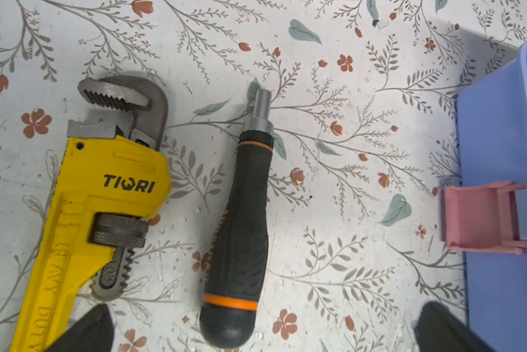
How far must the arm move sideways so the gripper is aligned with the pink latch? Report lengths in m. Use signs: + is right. 0.168
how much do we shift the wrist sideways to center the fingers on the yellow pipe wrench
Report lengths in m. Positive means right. -0.093
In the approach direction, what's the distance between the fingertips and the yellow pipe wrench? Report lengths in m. 0.073
